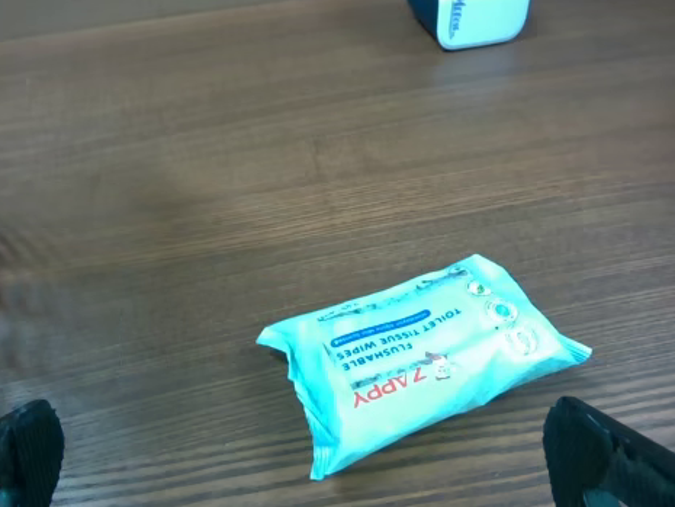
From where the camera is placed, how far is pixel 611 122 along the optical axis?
375mm

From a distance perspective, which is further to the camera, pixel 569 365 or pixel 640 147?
pixel 640 147

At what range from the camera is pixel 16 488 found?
0.077 metres

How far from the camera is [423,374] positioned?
20.2 centimetres

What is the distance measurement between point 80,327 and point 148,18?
422mm

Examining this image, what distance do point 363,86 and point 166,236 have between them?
0.224 m

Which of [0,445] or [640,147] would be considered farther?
[640,147]

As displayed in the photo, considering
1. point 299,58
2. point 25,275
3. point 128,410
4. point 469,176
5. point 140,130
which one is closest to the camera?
point 128,410

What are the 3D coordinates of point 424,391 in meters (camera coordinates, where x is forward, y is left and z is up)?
(0.197, -0.036, -0.057)

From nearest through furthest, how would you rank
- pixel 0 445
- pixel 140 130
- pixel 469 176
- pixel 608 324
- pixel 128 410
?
pixel 0 445 < pixel 128 410 < pixel 608 324 < pixel 469 176 < pixel 140 130

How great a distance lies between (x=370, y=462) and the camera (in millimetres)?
211

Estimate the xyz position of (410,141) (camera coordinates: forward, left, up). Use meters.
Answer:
(0.365, -0.055, 0.085)

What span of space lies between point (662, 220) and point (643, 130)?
0.327 feet

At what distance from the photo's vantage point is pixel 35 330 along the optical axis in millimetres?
258

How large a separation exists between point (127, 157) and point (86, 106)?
98mm

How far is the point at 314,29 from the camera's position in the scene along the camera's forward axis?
0.496 meters

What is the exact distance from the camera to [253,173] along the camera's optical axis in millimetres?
345

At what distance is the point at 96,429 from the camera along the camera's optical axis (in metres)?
0.221

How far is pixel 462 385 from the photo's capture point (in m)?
0.202

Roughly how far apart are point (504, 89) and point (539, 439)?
300 millimetres

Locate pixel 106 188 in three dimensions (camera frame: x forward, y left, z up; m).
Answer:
(0.337, 0.171, 0.048)

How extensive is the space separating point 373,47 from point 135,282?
0.328 m

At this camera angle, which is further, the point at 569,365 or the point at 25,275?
the point at 25,275
